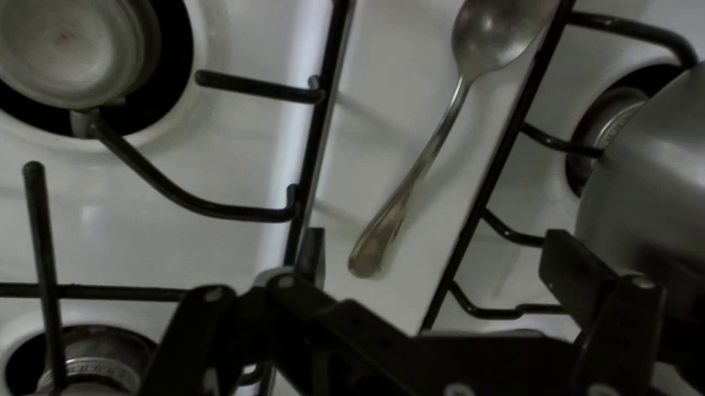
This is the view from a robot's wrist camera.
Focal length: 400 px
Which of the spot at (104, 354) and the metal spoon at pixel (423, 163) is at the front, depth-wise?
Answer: the metal spoon at pixel (423, 163)
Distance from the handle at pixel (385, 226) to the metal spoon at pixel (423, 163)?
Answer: approx. 0.04 metres
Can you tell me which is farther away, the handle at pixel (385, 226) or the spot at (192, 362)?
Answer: the handle at pixel (385, 226)
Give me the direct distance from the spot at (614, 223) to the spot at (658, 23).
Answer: approx. 0.14 metres
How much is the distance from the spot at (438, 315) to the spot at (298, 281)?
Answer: approx. 0.20 metres
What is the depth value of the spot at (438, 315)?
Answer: approx. 0.29 metres
